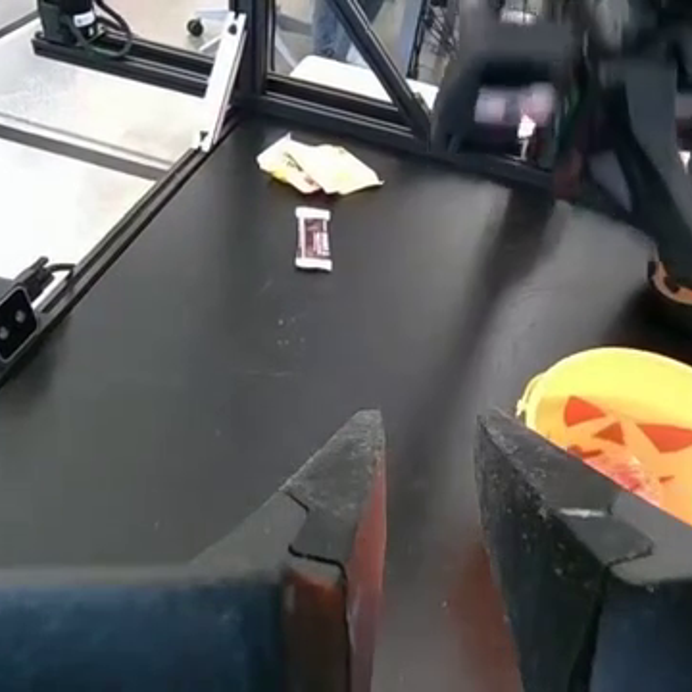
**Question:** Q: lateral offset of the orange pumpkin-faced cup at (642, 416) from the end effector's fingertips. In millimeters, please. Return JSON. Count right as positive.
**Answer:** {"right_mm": 163}

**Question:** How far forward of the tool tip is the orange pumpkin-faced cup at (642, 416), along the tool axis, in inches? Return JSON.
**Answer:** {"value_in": 10.1}

